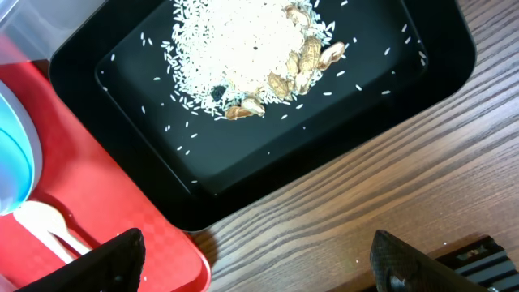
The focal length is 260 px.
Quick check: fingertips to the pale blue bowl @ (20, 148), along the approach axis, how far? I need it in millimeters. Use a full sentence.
Depth-wise, along the approach, the pale blue bowl lies in front of the fingers by 165 millimeters.

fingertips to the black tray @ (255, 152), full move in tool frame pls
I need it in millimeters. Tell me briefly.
Shift 3 millimeters left, 39 millimeters down and 152 millimeters forward.

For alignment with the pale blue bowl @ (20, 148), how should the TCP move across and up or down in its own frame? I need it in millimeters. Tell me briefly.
Move 240 millimeters left and 42 millimeters down.

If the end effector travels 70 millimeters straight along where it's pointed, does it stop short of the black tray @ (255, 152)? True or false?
True.

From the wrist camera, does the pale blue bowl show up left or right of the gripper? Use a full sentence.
To reach the pale blue bowl, the hand has to go left.

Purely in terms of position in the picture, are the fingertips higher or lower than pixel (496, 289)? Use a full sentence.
In the picture, the fingertips appear higher than pixel (496, 289).

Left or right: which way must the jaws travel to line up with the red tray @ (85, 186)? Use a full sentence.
To line up with the red tray @ (85, 186), the gripper must shift left.

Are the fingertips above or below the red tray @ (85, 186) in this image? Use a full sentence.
The fingertips appear below the red tray @ (85, 186) in the image.

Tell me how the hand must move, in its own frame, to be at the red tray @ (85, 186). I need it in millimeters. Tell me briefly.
You'd move 188 millimeters left, 87 millimeters down and 167 millimeters forward.

